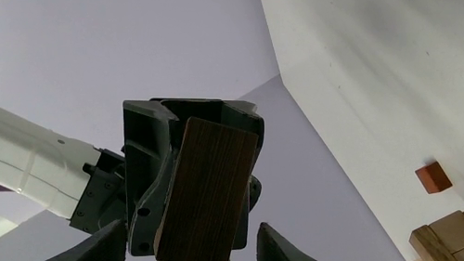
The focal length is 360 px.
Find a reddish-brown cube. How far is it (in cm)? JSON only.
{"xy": [431, 176], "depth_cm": 37.9}
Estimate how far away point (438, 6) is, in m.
0.26
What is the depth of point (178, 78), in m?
0.85
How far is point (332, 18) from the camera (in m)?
0.44
